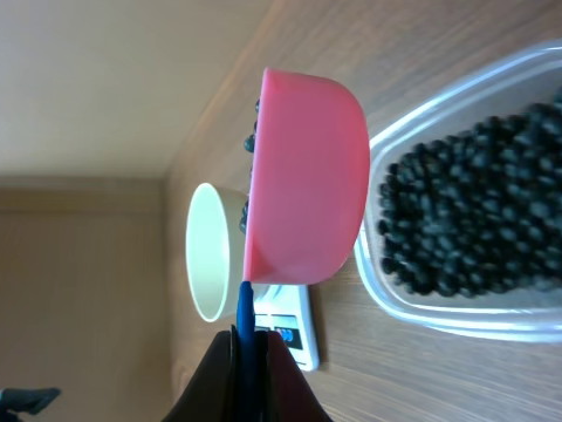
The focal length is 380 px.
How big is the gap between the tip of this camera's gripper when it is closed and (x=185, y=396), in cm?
3.4

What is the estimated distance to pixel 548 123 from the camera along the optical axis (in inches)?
7.30

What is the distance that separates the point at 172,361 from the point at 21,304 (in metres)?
0.45

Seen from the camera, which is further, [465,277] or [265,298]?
[265,298]

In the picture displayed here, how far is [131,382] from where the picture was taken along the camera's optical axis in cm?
106.3

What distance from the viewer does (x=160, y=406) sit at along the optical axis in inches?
42.84

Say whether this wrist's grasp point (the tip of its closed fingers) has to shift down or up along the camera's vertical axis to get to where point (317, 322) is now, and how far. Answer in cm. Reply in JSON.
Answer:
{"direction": "down", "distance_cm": 9.1}

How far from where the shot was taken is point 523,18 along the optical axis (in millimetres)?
236

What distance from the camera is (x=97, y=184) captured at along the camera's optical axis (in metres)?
1.12

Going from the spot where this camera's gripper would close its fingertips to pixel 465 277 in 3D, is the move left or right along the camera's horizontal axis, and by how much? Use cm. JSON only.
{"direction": "right", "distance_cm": 10.8}

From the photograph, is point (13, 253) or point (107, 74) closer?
point (107, 74)

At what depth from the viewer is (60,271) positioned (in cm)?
103.3

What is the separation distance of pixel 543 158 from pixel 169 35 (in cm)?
52.4

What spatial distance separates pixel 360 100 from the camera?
1.194 feet

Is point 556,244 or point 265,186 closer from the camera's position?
point 265,186

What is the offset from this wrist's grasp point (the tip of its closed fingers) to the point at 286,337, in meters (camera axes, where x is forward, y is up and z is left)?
(0.359, -0.115, -0.013)

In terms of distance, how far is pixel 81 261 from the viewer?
3.482 ft

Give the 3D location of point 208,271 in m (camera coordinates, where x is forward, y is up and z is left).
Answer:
(0.526, -0.084, 0.101)

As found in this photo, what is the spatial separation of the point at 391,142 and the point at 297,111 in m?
0.15

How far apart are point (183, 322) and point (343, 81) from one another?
2.618 ft

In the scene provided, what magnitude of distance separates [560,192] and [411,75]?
0.526 feet

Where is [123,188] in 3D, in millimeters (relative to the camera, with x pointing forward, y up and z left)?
(1155, 72, 495)

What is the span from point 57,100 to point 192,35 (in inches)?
12.21

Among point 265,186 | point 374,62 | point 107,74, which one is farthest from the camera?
point 107,74

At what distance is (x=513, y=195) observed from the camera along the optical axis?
0.653 ft

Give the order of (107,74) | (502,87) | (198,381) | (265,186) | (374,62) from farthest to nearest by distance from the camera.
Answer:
(107,74) > (374,62) > (502,87) > (265,186) > (198,381)

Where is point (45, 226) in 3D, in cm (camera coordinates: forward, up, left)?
(104.0, -4.6, 68.2)
